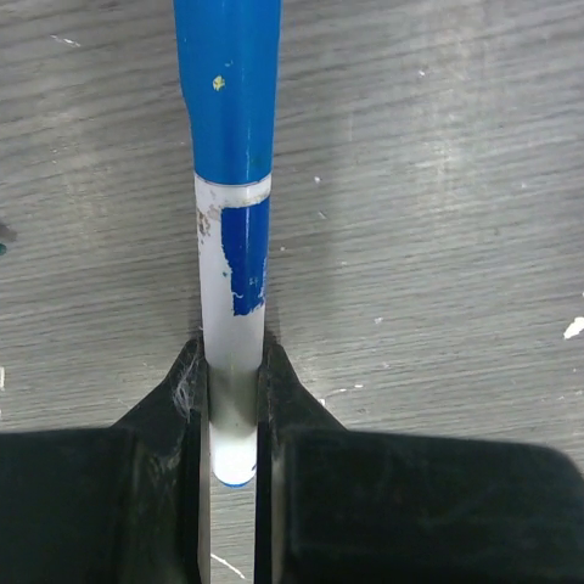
I need to know whether the blue pen near 228,37 is less than 0.04 m from the hand's fingertips. Yes or no?
Answer: No.
